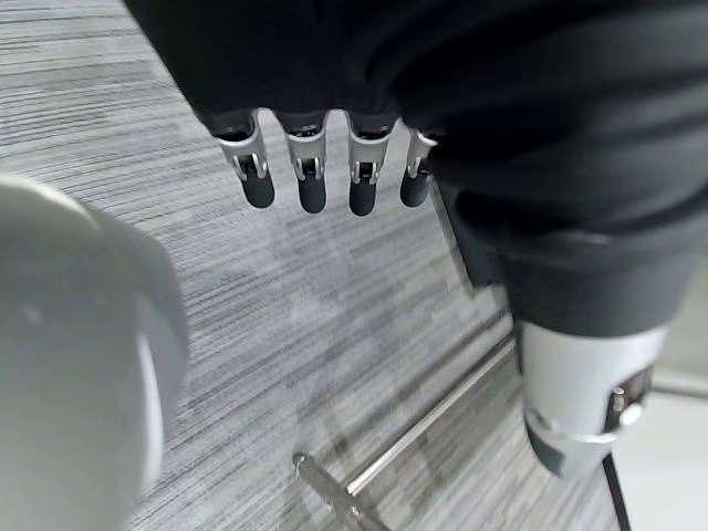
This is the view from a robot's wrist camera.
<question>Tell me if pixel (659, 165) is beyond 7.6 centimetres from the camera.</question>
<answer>nope</answer>
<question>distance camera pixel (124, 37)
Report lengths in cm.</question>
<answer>around 58.6 centimetres</answer>
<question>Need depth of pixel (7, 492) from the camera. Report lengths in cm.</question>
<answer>around 14.3 centimetres</answer>
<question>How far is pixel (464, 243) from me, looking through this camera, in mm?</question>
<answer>around 964 millimetres</answer>
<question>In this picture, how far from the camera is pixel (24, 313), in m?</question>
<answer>around 0.151 metres</answer>
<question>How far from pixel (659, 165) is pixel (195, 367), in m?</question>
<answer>around 0.675 metres</answer>
